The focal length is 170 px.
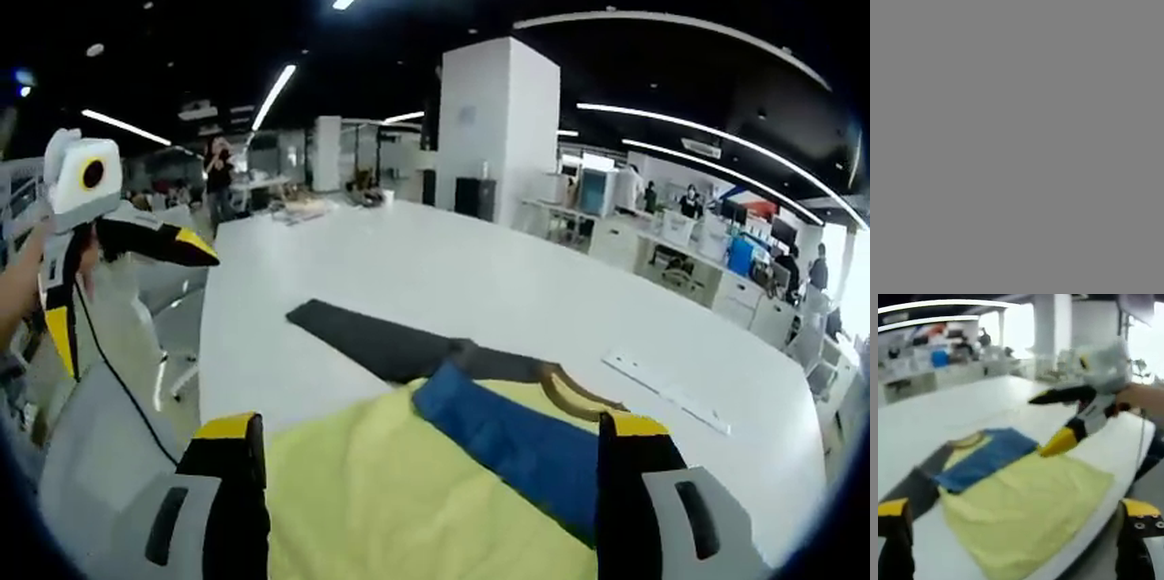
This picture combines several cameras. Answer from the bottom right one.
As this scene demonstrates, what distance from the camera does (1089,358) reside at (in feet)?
0.705

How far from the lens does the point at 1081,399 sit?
0.298 m

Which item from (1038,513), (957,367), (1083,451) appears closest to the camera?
(1038,513)

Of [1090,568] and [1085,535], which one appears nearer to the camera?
[1090,568]

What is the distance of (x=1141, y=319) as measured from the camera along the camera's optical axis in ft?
1.934

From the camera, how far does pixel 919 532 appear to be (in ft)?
0.858

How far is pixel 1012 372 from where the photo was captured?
8.299 feet

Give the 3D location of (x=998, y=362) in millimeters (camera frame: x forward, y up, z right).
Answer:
(2489, 1142, -333)

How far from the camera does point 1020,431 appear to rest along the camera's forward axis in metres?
0.617

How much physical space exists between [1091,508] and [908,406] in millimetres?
996

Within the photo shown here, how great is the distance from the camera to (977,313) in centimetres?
548.4

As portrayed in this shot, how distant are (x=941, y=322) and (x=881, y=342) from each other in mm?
2384

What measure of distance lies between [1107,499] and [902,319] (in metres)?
6.951

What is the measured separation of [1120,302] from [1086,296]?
4.837 m

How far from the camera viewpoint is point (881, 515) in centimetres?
6.5

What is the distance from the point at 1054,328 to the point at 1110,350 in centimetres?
450.6

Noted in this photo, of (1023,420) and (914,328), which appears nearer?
(1023,420)

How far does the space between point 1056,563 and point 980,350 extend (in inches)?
115.26

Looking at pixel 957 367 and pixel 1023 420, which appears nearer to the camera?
pixel 1023 420

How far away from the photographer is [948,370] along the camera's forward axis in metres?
2.235

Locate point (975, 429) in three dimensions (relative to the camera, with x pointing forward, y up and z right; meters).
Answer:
(0.622, 0.026, -0.164)

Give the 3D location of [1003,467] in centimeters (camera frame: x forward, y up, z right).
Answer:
(44.5, -7.8, -4.4)

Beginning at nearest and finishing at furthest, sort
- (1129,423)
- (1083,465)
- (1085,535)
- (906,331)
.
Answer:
(1085,535) < (1083,465) < (1129,423) < (906,331)
